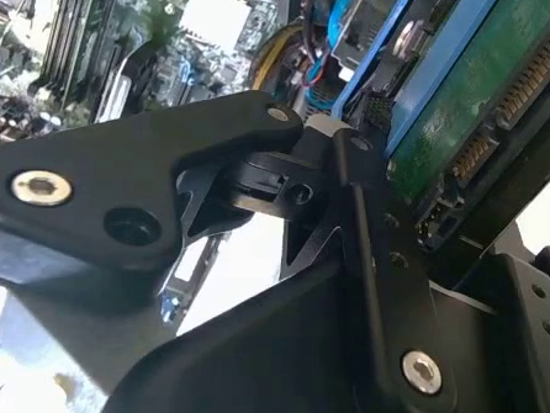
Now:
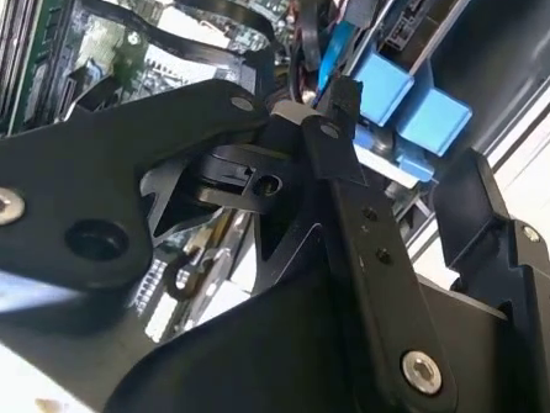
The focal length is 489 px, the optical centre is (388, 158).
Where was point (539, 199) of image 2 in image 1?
hidden
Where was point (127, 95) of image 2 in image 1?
[163, 59]
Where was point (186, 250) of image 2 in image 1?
hidden
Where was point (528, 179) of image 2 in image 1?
hidden
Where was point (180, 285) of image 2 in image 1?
hidden
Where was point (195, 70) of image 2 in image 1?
[221, 35]
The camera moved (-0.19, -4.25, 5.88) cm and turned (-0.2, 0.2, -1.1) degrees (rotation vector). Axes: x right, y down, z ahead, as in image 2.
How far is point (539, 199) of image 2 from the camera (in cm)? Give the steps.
In image 1: hidden, so can't triangulate
Estimated depth: about 42.8 cm
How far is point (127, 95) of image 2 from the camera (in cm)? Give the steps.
In image 1: (163, 59)
Lens distortion: small
Corrected for the turn = (163, 59) rotated by (0.2, -0.2, 1.1) degrees = (163, 53)
Disparity in y = 53 - 95 = -42 px
Pixels from centre = 53 - 158 = -105 px
Depth = (focal length * move down - pixels from centre * move ahead) / disparity = (489 * (-4.25) - (-105) * 5.88) / (-42) = (-2078.25 - (-617.4)) / (-42) = -1460.85 / (-42) = 34.8 cm
